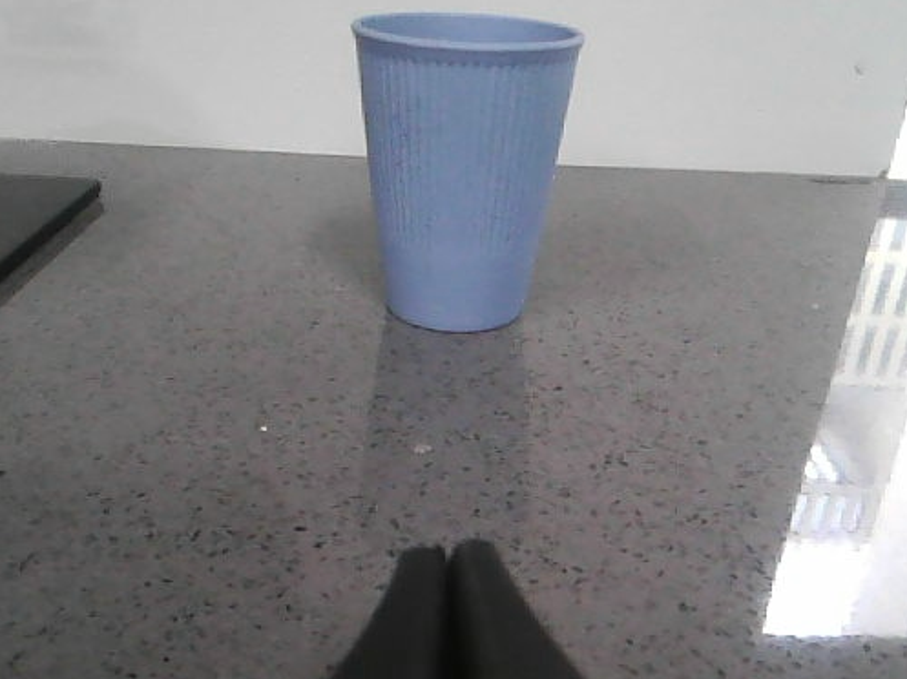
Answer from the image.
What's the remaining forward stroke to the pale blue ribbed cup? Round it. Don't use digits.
eight inches
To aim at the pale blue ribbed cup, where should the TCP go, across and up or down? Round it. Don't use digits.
right: zero inches; up: one inch
